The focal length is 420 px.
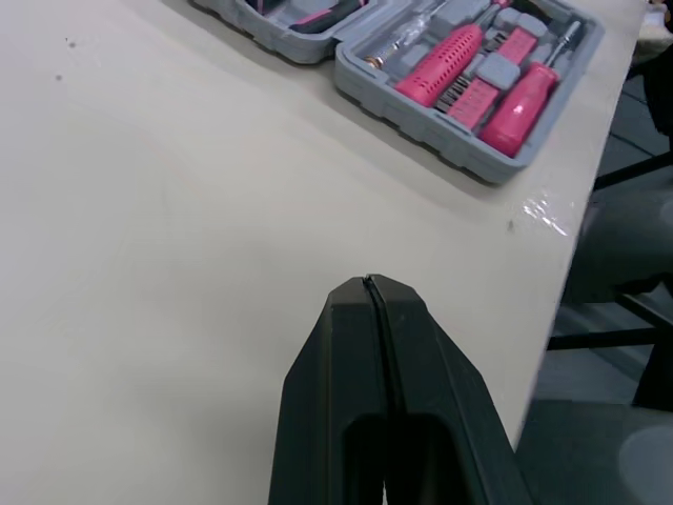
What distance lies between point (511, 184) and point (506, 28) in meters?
0.137

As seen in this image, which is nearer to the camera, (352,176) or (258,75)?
(352,176)

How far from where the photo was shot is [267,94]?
215 mm

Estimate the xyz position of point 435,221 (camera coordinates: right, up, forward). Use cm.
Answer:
(4.7, 1.4, 19.3)

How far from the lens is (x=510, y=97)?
0.230 m

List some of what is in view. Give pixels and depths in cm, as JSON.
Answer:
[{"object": "case", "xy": [476, 63], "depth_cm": 24.8}]

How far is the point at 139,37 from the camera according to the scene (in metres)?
0.221

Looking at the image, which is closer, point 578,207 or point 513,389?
point 513,389

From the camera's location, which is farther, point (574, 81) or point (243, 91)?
point (574, 81)

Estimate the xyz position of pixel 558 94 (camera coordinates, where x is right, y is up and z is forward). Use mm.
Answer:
(132, 93, 241)

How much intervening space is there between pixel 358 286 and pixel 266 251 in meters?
0.089

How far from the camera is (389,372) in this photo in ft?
0.208

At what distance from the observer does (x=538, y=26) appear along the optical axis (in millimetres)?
279

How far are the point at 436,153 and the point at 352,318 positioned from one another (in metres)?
0.166

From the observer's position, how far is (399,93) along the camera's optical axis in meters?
0.207

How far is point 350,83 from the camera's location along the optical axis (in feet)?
0.710

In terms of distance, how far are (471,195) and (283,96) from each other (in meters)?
0.110

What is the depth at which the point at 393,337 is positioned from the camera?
0.220ft
